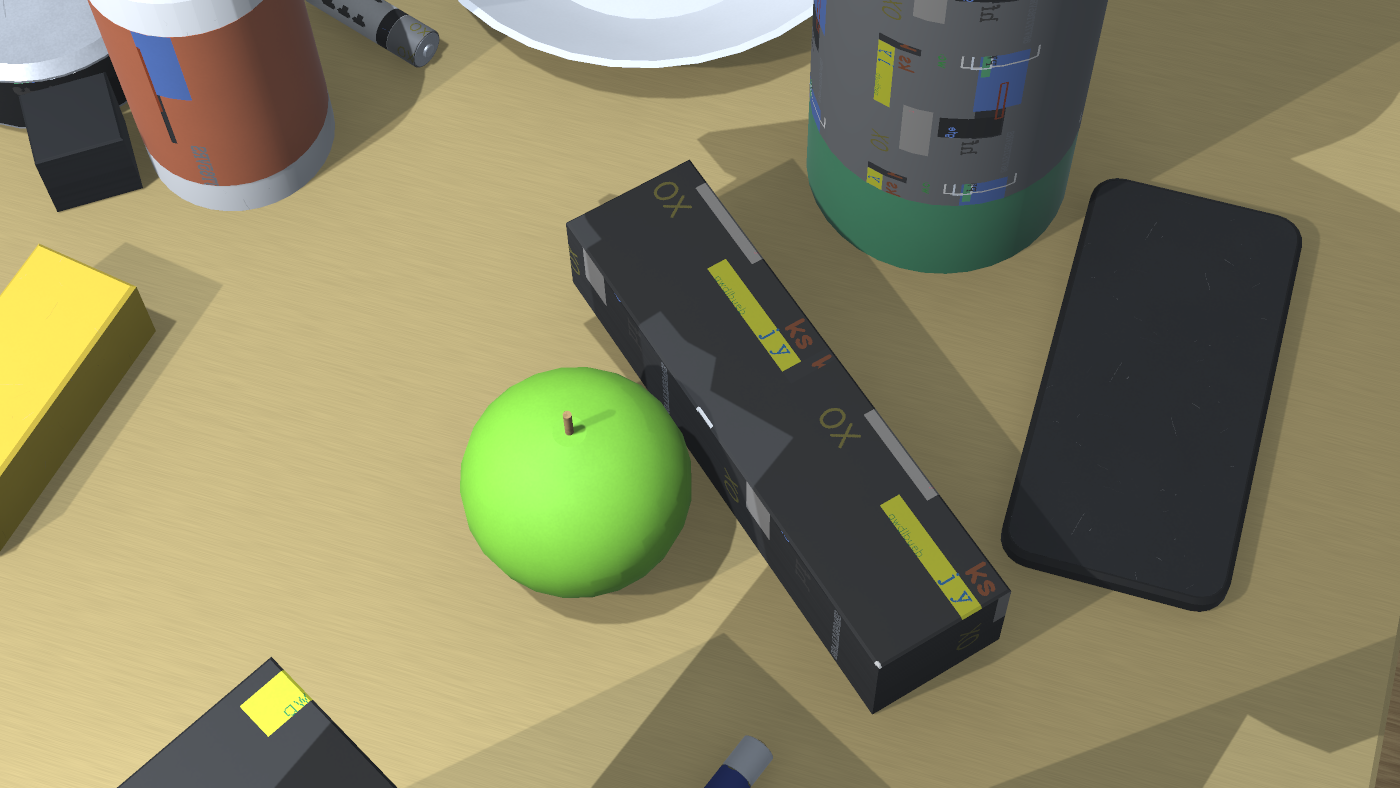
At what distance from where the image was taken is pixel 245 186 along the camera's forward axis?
2.462 ft

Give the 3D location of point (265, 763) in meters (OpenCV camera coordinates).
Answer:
(-0.103, 0.088, 0.540)

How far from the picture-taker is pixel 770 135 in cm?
77.3

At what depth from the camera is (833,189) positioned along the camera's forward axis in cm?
73.7

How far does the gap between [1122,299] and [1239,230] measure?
48 millimetres

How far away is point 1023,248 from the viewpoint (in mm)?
749

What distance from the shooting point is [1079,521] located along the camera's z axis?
69.2cm

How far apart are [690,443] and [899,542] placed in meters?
0.084

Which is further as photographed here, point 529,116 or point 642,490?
point 529,116

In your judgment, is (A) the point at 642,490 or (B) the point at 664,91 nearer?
(A) the point at 642,490

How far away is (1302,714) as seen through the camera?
0.670 m

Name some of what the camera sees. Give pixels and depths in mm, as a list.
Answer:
- phone (1154, 396): 713 mm
- block (80, 142): 740 mm

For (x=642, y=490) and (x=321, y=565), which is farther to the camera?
(x=321, y=565)

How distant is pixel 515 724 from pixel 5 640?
158mm

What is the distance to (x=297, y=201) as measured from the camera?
76.3 centimetres

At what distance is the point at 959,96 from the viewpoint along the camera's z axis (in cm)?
66.1

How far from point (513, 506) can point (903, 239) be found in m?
0.167

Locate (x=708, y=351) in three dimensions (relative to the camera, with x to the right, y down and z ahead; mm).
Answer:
(3, -13, 690)
